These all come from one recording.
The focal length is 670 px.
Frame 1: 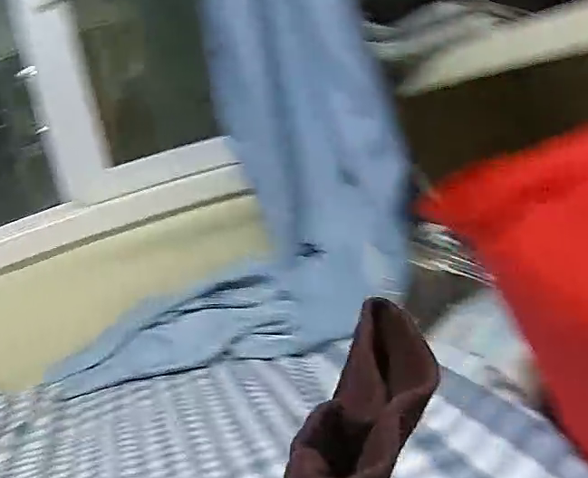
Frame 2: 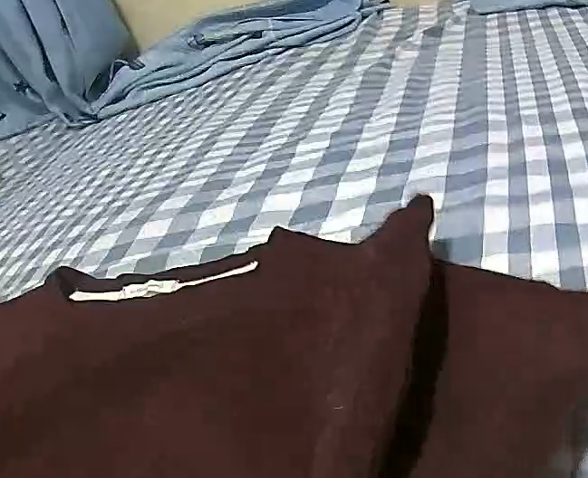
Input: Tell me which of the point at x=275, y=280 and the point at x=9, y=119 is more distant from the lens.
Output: The more distant is the point at x=9, y=119.
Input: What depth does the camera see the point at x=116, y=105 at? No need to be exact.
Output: 124 cm or so.
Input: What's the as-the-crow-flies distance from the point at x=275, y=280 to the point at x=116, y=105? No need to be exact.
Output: 90 cm or so.
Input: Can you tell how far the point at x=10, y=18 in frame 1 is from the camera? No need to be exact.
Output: Looks like 132 cm.
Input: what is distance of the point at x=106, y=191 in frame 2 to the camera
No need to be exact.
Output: About 81 cm from the camera.
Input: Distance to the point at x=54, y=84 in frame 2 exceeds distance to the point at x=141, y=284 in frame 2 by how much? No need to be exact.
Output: Looks like 70 cm.
